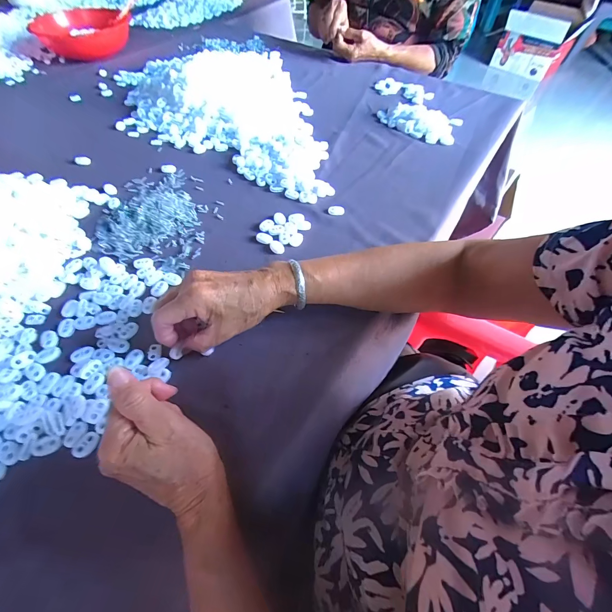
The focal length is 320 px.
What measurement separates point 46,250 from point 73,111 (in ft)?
1.411

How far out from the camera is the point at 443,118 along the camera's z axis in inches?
25.22

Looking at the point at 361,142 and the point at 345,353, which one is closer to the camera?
the point at 345,353

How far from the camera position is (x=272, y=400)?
311 mm

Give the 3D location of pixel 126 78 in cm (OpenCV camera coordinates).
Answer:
(-41.5, -52.6, 70.6)

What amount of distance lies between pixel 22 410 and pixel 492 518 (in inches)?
15.07

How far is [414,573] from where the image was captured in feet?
0.618

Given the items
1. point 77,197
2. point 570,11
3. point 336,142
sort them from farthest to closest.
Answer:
point 570,11 > point 336,142 > point 77,197

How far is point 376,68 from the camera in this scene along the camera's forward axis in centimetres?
79.4

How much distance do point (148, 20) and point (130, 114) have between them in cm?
64.5

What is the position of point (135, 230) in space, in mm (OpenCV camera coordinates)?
(-236, -105, 428)

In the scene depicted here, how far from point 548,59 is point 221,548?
284.3 centimetres

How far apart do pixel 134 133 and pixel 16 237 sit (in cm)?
31.3

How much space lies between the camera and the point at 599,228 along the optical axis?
0.243 m

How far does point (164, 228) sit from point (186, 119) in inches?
11.31

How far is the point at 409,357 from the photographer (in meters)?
0.426

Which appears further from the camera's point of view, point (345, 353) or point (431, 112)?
point (431, 112)

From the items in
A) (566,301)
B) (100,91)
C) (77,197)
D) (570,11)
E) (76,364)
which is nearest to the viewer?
(566,301)

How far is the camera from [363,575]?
0.247m

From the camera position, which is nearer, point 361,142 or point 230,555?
point 230,555

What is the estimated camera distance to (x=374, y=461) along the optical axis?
0.940 feet

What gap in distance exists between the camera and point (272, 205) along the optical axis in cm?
48.3

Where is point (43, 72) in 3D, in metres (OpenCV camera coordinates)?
(-0.662, -0.590, 0.760)
